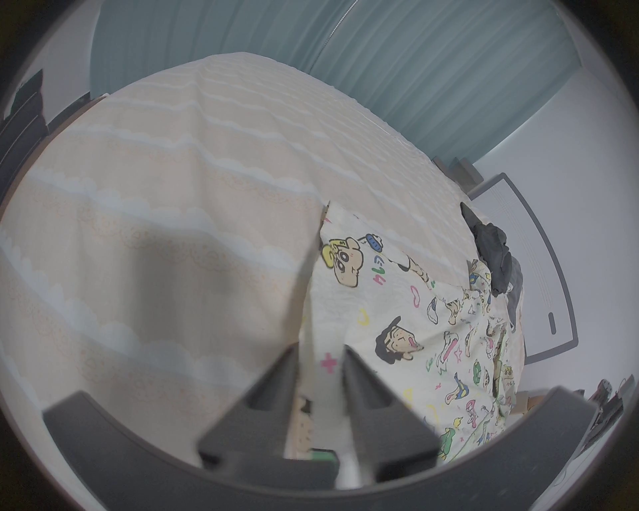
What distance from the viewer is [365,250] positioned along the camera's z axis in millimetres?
146

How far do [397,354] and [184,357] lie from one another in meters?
0.140

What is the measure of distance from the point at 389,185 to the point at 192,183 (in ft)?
0.963

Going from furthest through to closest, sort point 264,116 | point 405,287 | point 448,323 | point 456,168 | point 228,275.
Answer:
point 456,168
point 264,116
point 448,323
point 405,287
point 228,275

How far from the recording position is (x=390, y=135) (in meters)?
0.607

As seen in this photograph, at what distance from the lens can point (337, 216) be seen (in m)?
0.154

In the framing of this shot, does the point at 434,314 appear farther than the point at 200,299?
Yes

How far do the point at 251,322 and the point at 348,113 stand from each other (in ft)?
1.998

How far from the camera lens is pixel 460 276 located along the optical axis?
293mm

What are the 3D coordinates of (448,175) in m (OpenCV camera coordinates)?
(1.160, -0.715, 1.236)

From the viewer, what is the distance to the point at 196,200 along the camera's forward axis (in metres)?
0.106

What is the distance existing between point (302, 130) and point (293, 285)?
24.2 centimetres

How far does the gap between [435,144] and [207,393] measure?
1838mm

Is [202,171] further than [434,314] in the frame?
No

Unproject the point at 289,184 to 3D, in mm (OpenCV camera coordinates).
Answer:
(-29, -68, 159)

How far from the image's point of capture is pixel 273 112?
22.2 cm

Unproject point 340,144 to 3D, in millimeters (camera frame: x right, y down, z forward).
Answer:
(37, -194, 270)

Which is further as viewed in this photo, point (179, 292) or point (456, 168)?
point (456, 168)

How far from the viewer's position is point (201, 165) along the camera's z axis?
120mm

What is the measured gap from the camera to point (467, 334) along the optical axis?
189 mm

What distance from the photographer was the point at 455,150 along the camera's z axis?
1.208m

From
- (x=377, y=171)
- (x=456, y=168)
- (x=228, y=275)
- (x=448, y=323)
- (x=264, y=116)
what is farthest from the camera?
(x=456, y=168)

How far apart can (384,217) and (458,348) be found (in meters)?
0.200
